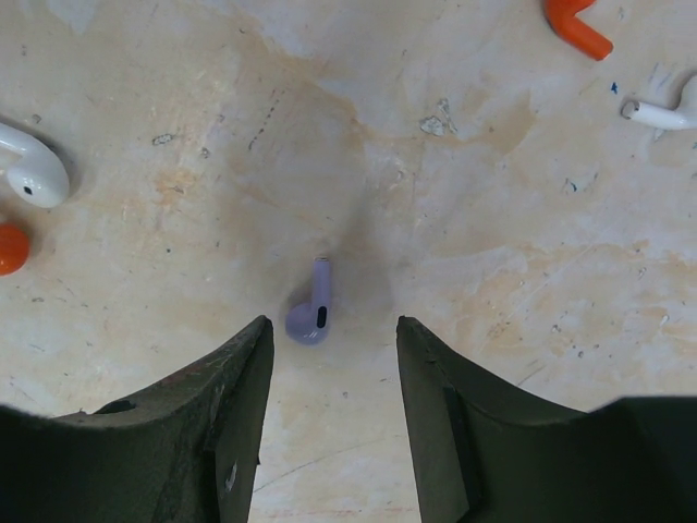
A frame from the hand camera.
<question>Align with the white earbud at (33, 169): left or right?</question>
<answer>left</answer>
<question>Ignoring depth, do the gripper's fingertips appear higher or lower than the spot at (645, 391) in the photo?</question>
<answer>higher</answer>
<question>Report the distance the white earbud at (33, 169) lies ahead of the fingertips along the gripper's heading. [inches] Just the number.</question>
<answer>0.7</answer>
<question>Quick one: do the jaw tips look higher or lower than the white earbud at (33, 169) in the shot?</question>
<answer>lower</answer>
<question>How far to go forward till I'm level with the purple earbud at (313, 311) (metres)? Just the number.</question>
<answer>0.008</answer>
